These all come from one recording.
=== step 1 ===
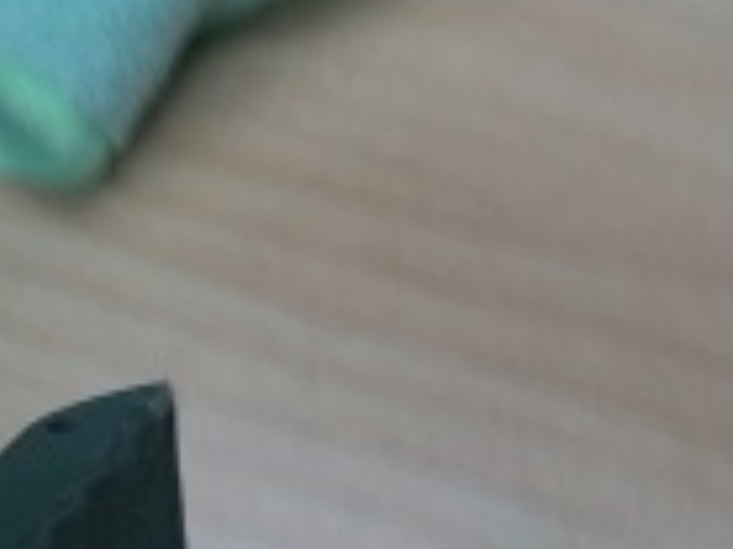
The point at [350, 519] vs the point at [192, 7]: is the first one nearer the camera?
yes

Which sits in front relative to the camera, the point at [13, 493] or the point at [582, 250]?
the point at [13, 493]

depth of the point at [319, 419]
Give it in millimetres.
roughly 154 millimeters

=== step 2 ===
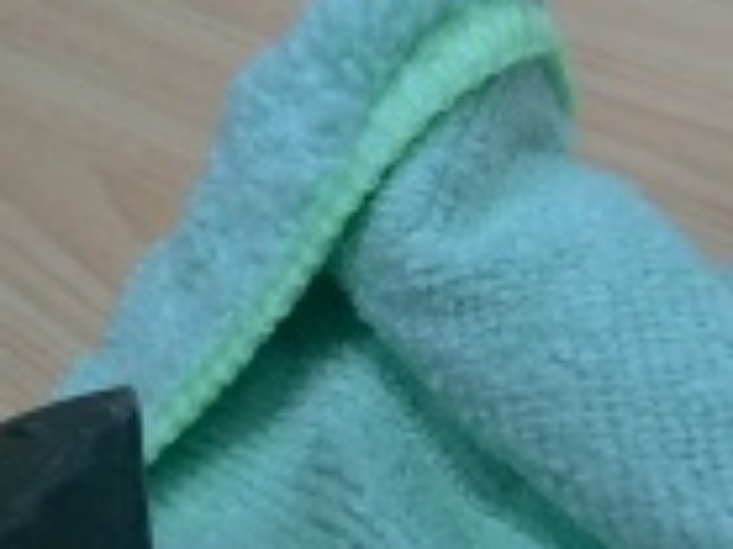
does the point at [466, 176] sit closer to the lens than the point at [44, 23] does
yes

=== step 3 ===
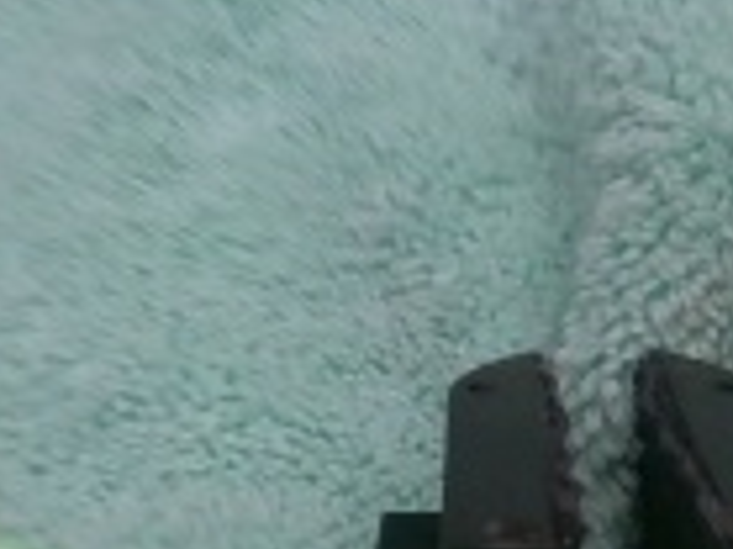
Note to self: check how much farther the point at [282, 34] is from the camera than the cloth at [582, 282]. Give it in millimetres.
roughly 58 millimeters

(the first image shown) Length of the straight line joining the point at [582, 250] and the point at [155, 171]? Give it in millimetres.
roughly 72 millimeters

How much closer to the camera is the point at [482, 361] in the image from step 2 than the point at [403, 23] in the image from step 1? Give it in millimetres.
115 millimeters

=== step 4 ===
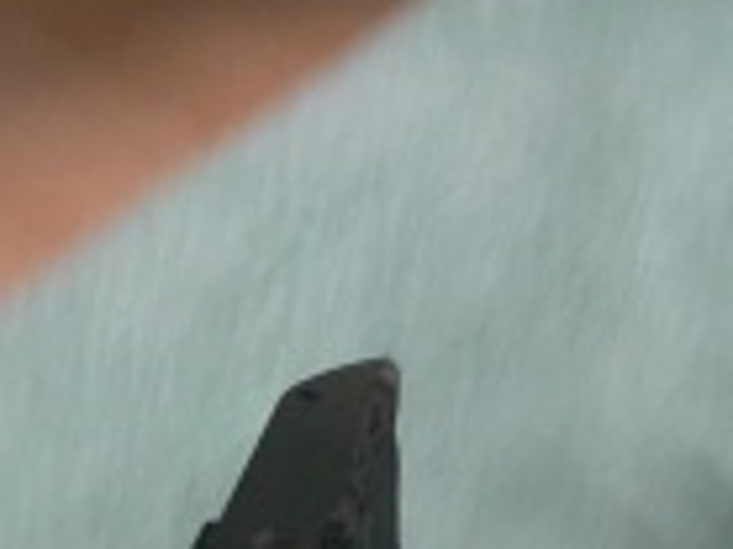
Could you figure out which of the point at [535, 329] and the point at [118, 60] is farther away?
the point at [118, 60]

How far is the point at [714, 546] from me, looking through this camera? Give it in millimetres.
roughly 118 millimeters

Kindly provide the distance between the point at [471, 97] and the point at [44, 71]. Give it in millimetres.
roughly 72 millimeters

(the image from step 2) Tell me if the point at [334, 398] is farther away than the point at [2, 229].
no

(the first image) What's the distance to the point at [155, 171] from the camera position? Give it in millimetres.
roughly 192 millimeters

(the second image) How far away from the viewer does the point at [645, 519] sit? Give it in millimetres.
roughly 83 millimeters

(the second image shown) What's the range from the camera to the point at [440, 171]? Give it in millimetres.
roughly 100 millimeters

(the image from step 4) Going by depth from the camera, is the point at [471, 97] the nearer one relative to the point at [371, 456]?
no

